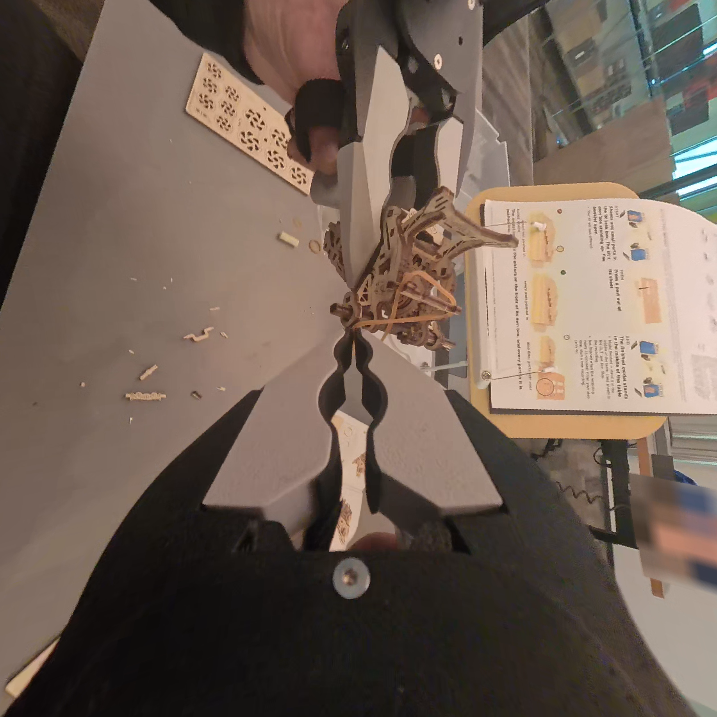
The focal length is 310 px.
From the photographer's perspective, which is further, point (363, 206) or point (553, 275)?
point (553, 275)

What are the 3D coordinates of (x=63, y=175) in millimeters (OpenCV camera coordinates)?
(-262, -164, 278)

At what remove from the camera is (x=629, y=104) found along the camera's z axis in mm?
4236

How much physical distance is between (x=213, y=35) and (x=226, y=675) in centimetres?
28.0

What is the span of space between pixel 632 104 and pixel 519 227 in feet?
19.769

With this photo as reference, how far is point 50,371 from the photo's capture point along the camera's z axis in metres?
0.259

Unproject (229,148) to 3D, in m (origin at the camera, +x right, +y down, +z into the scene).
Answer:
(-0.158, -0.257, 0.385)

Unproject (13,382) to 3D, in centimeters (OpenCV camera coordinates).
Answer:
(-27.1, 1.8, 24.4)

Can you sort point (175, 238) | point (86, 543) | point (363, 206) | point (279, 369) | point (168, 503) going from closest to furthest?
point (168, 503) → point (363, 206) → point (86, 543) → point (175, 238) → point (279, 369)

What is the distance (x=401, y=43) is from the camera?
0.149 meters

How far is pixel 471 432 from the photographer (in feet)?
0.266

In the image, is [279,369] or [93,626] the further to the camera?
[279,369]

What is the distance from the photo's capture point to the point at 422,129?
180mm

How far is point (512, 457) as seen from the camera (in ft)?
0.244

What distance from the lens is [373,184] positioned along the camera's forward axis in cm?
15.0

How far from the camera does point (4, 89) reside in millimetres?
261

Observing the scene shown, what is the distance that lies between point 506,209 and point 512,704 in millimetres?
500

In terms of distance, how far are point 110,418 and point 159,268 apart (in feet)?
0.502

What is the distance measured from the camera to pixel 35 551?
0.242 meters

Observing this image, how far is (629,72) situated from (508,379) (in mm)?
6036

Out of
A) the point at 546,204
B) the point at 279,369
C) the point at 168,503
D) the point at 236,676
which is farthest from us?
the point at 546,204

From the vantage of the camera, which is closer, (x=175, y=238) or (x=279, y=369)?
(x=175, y=238)

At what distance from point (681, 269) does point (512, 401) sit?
0.966 ft
